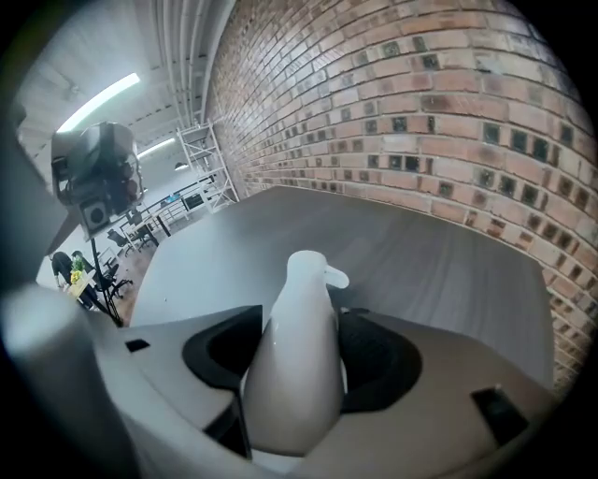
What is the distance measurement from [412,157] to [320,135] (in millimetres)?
412

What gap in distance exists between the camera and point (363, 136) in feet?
1.378

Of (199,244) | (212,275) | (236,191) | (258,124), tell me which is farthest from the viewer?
(236,191)

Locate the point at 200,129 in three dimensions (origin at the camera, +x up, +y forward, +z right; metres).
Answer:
(2.019, 1.957, -1.889)

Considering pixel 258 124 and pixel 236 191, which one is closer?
pixel 258 124

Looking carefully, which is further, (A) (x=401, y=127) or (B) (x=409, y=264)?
(A) (x=401, y=127)

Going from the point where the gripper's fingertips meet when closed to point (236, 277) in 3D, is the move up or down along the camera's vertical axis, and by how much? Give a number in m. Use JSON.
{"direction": "down", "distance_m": 0.039}

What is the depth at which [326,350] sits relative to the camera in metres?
0.070

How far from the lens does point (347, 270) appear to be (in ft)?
0.788

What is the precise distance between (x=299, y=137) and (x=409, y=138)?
545 mm

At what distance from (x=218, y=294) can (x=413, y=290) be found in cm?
35.4

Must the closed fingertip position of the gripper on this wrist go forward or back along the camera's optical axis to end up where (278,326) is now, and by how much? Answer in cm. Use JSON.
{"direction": "back", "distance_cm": 2.4}

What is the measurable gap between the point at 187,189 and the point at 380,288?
5988mm

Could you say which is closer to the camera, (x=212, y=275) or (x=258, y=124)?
(x=212, y=275)

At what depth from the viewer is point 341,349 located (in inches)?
2.99

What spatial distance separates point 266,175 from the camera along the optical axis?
123.3 centimetres

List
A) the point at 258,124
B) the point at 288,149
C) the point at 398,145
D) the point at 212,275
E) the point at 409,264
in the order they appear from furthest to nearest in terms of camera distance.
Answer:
1. the point at 258,124
2. the point at 288,149
3. the point at 398,145
4. the point at 212,275
5. the point at 409,264

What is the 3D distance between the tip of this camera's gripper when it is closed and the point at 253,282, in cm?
18.4

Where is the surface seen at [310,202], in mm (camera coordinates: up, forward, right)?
(129, 541, 44)

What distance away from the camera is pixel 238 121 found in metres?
1.122

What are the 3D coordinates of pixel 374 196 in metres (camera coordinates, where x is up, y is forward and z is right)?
(0.155, 0.516, 0.302)

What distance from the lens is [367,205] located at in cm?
42.8

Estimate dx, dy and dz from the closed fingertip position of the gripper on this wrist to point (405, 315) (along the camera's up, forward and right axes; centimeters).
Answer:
(-5.7, 4.3, 15.2)

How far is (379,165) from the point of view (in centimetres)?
43.2

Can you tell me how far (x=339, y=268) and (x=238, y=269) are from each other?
0.726 feet

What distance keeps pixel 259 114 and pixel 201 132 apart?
7.977ft

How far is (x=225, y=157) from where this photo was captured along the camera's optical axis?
226.8 cm
